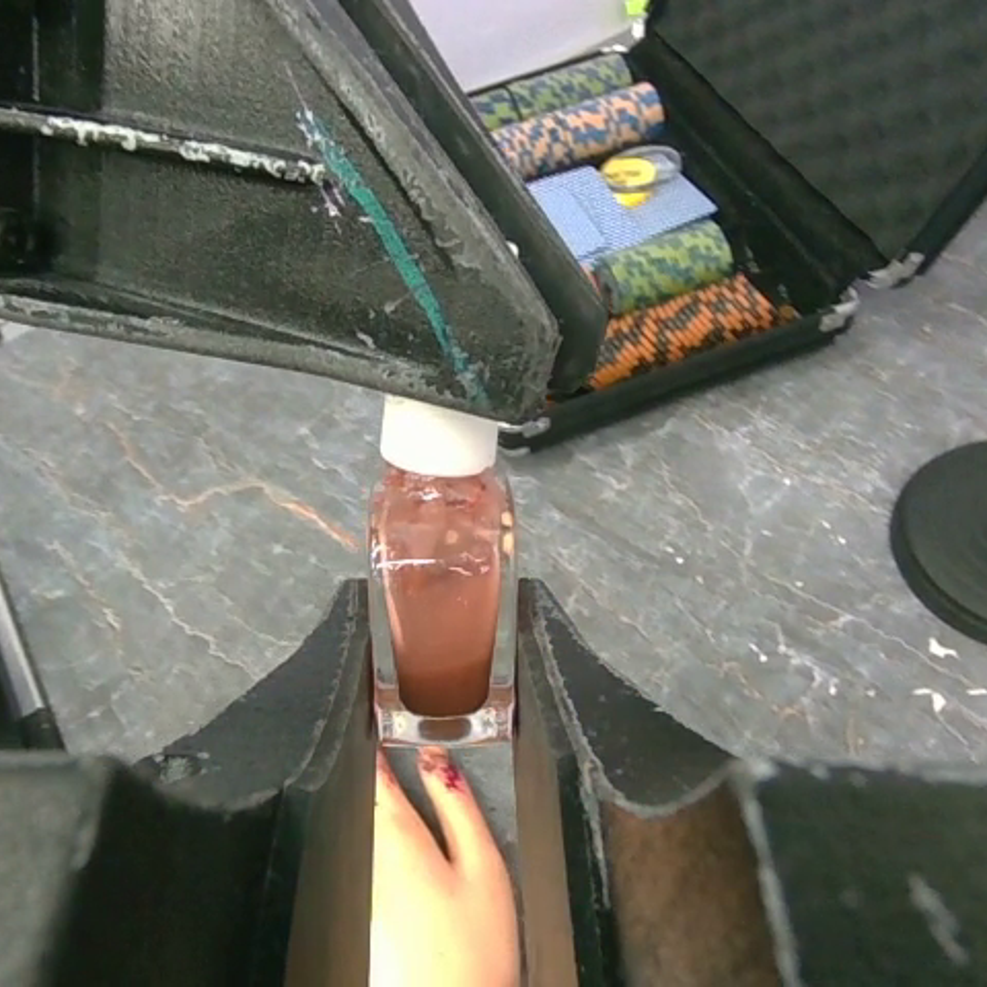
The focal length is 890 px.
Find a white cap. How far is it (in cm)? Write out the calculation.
Position in the image: (436, 443)
Edges: (384, 429), (494, 457)
Size in the image = √((494 - 384)² + (457 - 429)²) = 114 px
Actual size ≈ 1.6 cm
Depth = focal length × actual size / size in the image = 890 × 1.6 / 114 = 12.5 cm
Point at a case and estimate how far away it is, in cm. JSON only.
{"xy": [854, 107], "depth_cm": 48.6}
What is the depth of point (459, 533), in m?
0.117
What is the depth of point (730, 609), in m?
0.413
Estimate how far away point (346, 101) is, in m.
0.100
